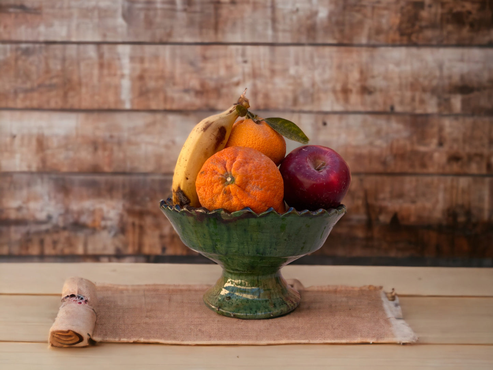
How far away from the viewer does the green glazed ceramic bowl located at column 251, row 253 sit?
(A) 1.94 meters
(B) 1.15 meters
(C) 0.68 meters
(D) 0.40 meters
C
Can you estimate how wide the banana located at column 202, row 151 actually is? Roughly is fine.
0.03 meters
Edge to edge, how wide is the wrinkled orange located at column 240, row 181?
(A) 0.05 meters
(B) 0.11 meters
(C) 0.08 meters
C
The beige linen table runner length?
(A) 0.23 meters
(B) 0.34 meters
B
